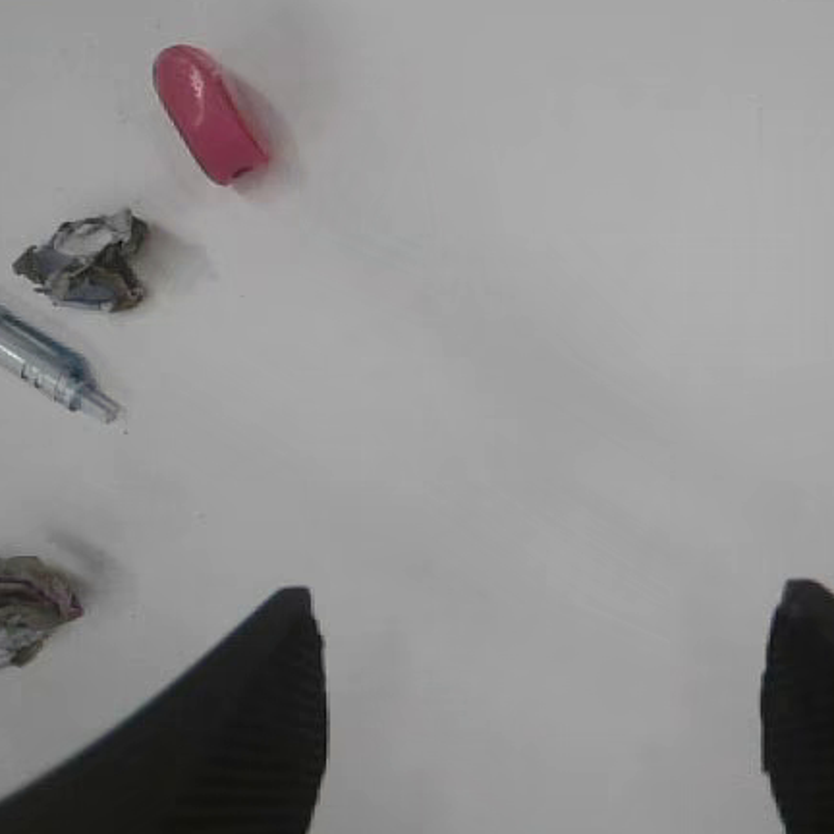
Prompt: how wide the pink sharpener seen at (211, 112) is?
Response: about 2.0 cm

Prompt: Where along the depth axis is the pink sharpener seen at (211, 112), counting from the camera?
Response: about 28.5 cm

